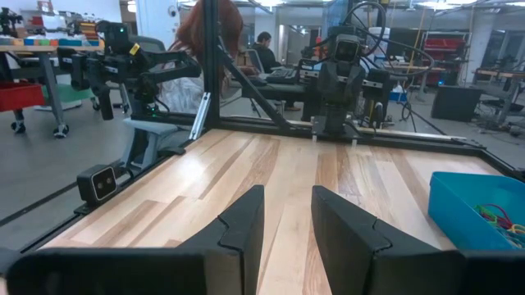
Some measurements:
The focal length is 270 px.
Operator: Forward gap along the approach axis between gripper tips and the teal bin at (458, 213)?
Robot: 20.1cm along the approach axis.
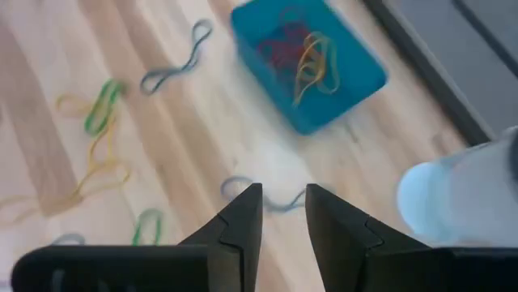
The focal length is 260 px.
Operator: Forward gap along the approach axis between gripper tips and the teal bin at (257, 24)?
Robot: 31.1cm along the approach axis.
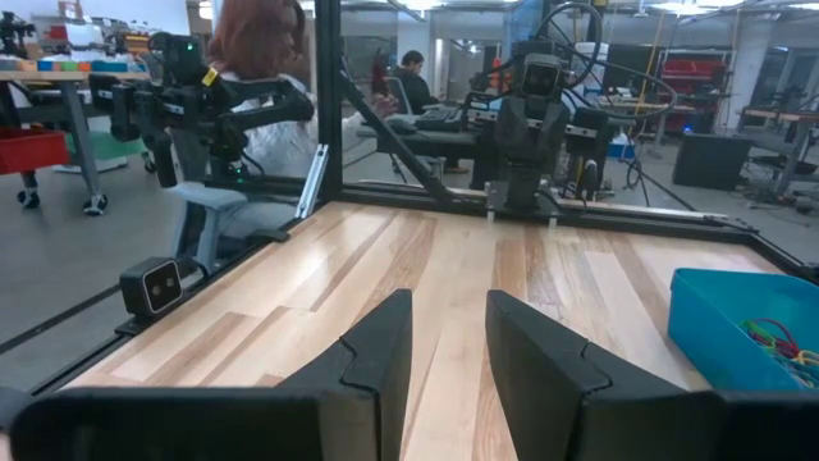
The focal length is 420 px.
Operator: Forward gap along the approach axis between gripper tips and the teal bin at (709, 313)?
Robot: 21.2cm along the approach axis.
